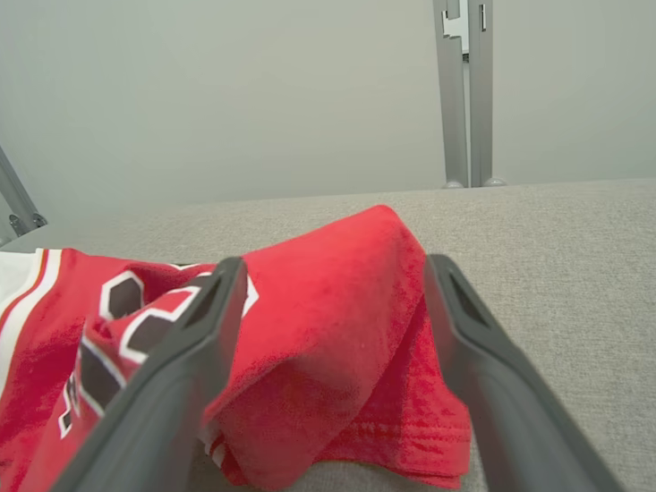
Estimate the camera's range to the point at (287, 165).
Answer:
807 mm
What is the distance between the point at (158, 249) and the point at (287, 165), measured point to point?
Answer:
410 mm
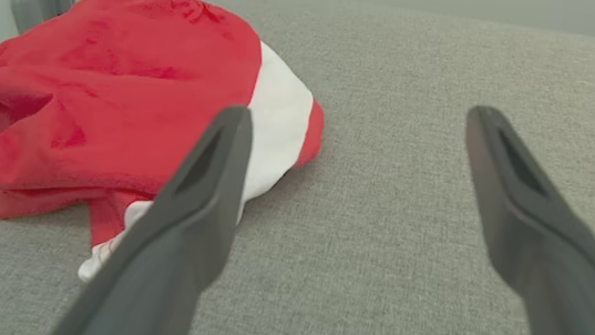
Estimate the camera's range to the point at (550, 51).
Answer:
405 mm
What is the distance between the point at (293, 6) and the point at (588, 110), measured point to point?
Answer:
264 mm
